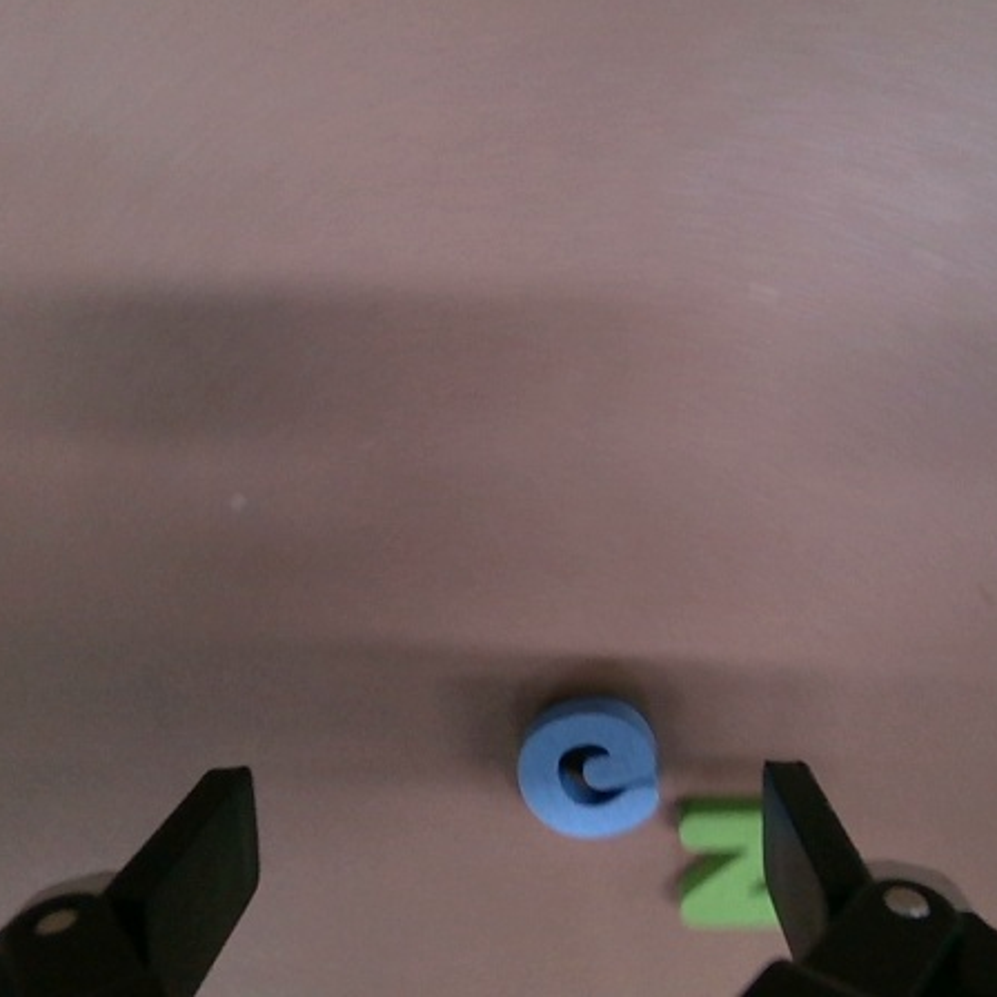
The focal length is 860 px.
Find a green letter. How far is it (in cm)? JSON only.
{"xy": [717, 866], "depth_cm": 19.7}
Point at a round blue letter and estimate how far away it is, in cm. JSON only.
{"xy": [588, 766], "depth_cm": 19.1}
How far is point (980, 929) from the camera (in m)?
0.105
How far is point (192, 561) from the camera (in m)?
0.192
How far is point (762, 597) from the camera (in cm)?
18.7
